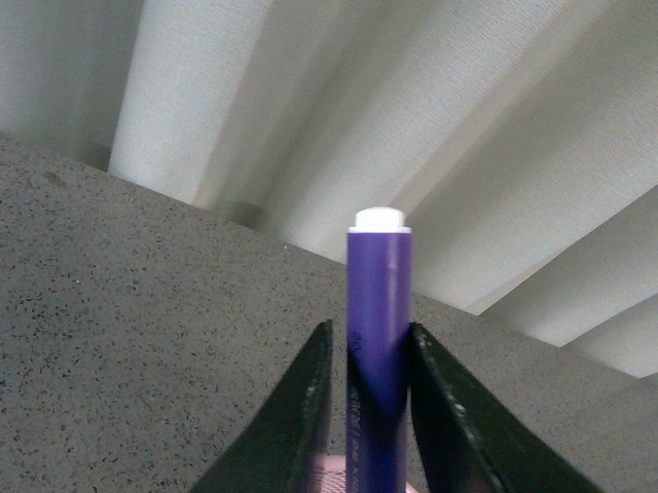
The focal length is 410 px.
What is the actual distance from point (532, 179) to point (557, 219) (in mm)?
40

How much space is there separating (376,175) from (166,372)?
19.5 cm

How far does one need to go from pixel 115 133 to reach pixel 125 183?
0.138 feet

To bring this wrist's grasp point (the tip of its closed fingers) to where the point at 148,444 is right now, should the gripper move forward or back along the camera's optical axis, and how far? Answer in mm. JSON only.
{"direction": "forward", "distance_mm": 101}

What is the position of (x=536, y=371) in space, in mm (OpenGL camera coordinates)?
(220, -126, -431)

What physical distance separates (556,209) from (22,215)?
386 millimetres

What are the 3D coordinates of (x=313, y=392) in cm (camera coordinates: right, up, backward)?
(-0.3, -2.5, -7.3)

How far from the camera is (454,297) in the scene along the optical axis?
422mm

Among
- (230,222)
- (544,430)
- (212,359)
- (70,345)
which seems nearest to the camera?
(70,345)

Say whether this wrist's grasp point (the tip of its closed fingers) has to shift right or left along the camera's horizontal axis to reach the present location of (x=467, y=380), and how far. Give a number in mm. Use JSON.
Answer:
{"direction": "right", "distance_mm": 17}

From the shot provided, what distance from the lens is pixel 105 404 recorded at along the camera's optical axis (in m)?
0.205

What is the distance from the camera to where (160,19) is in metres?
0.242

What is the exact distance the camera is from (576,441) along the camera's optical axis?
1.296 feet

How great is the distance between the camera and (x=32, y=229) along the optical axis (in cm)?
24.7

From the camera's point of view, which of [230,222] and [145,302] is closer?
[145,302]

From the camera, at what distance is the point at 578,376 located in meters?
0.475

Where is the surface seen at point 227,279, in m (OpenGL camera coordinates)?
(-0.073, -0.020, -0.299)

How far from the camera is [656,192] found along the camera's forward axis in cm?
35.1

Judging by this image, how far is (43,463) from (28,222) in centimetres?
14.5

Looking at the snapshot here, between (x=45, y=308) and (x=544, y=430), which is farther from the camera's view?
(x=544, y=430)

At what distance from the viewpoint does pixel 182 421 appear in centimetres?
21.8

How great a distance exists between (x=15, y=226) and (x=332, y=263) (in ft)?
0.765

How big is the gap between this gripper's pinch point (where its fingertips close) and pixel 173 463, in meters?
0.157

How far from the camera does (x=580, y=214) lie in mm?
328

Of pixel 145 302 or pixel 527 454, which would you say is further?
pixel 145 302

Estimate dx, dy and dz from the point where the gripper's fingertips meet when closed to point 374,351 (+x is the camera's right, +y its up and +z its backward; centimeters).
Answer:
(0.1, 0.0, 1.3)

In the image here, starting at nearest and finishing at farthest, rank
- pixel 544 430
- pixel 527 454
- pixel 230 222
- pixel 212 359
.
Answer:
pixel 527 454
pixel 212 359
pixel 230 222
pixel 544 430
